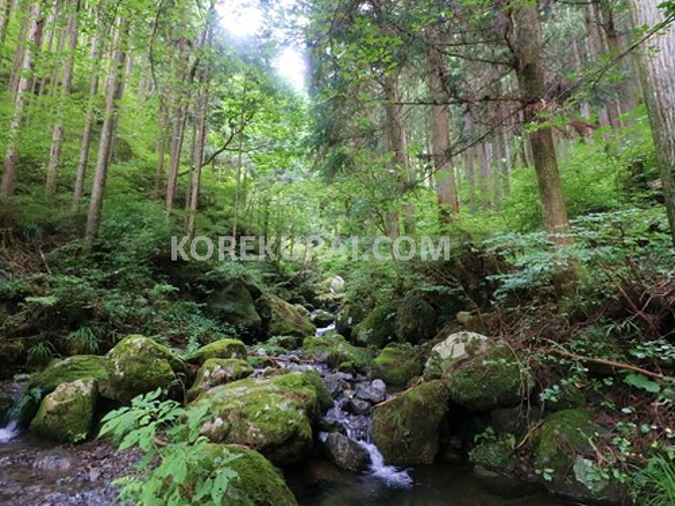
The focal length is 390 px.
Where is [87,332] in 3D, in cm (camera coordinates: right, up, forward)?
(-477, -152, 710)

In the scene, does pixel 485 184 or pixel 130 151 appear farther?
pixel 130 151

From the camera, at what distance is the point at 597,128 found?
6.13 meters

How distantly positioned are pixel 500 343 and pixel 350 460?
2556 mm

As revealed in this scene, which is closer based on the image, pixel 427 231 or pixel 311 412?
pixel 311 412

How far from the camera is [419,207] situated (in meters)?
9.33

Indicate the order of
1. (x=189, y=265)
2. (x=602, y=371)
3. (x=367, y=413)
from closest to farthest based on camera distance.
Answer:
(x=602, y=371) → (x=367, y=413) → (x=189, y=265)

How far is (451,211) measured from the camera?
8.48 meters

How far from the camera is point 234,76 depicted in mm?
12566

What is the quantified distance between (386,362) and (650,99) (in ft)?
17.4

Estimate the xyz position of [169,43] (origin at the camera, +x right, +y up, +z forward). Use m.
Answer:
(-3.99, 4.95, 8.97)

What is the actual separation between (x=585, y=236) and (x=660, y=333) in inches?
54.0

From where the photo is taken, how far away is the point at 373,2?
21.8ft

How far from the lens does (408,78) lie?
10.3 metres

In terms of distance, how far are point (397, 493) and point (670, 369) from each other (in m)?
3.24

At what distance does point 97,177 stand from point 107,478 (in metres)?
7.57

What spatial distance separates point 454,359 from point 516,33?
5062 millimetres

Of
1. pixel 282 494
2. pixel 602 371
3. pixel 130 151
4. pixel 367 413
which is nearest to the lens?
pixel 282 494

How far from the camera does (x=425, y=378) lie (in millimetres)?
5840

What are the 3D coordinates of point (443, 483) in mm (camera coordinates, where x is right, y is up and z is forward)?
(1172, -2583, 4469)

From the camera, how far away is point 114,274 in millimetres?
8751

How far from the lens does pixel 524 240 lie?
5204 millimetres

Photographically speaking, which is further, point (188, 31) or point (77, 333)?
point (188, 31)
